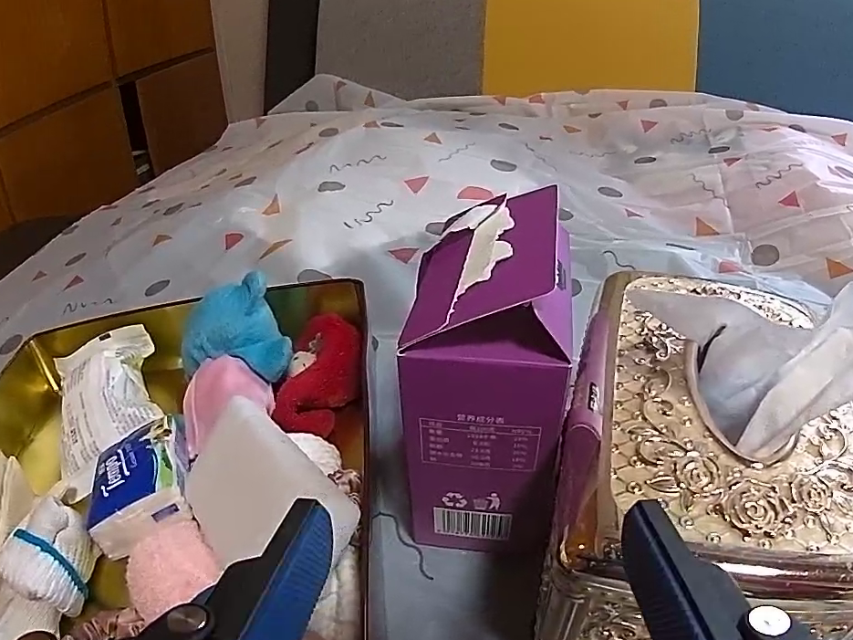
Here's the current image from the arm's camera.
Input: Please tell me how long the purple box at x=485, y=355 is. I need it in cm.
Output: 15.5 centimetres
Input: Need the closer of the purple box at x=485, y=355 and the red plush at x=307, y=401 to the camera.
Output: the purple box
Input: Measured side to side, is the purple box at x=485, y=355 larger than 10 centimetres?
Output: no
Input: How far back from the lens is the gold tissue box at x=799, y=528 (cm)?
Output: 14.3 centimetres
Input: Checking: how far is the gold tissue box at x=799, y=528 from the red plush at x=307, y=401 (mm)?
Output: 245 millimetres
